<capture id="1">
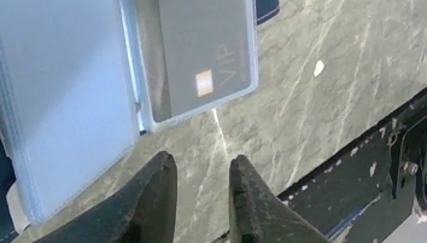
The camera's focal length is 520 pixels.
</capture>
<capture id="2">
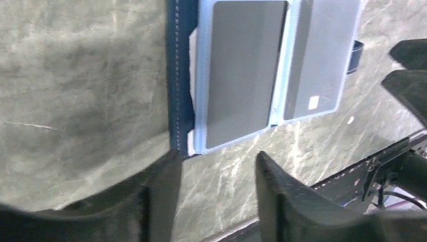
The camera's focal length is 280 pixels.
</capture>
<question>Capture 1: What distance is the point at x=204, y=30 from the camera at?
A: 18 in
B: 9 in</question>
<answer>B</answer>
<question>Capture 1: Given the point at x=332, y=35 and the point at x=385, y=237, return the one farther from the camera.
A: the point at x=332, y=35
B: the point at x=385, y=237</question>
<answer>B</answer>
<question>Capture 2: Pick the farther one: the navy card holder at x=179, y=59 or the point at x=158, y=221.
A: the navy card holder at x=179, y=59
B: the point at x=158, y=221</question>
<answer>A</answer>
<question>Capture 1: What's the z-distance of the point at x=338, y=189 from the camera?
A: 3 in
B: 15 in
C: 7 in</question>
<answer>B</answer>
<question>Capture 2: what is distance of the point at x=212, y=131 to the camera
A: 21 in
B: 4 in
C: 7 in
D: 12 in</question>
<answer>C</answer>
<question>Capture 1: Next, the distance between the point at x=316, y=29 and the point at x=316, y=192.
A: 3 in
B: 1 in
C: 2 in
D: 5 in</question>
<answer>D</answer>
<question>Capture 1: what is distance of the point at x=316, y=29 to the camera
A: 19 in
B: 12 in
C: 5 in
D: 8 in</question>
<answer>B</answer>
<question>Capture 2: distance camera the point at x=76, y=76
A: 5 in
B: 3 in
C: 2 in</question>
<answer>A</answer>
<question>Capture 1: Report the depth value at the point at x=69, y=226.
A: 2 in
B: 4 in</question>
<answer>B</answer>
